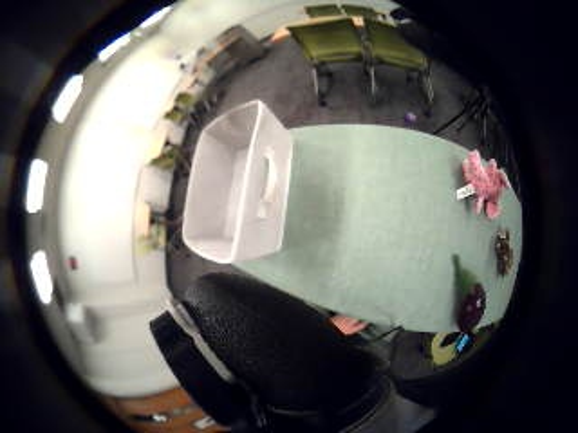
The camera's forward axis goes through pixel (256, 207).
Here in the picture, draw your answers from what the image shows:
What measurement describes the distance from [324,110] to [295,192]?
3.572ft

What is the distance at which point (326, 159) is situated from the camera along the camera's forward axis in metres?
0.313

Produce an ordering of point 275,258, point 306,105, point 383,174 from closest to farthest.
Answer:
point 383,174, point 275,258, point 306,105

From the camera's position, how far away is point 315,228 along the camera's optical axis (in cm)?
30.9

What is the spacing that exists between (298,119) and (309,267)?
1.231m

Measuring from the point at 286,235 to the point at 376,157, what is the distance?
28.9cm

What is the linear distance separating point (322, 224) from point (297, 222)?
61mm

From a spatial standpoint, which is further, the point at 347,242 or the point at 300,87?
the point at 300,87

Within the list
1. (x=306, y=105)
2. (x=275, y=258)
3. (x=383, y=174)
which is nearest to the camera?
(x=383, y=174)

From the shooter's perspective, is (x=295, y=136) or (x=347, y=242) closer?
(x=347, y=242)

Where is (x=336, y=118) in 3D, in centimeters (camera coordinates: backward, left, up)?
(-89.1, -63.3, 70.9)

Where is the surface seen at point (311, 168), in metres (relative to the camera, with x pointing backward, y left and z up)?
(-0.331, -0.137, 0.097)

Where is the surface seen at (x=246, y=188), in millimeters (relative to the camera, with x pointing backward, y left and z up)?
(-235, 17, 32)

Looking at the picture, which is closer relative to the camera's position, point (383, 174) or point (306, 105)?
point (383, 174)

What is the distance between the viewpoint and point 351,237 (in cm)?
26.0

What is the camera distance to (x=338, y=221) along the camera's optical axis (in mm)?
281

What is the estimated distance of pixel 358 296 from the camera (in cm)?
22.4

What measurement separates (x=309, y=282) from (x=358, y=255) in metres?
0.126

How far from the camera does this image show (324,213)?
0.302m

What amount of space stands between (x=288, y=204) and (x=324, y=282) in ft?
0.682

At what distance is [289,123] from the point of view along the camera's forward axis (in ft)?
3.700

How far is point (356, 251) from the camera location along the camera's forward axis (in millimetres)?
248

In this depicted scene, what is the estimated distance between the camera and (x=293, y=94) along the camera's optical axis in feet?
3.764
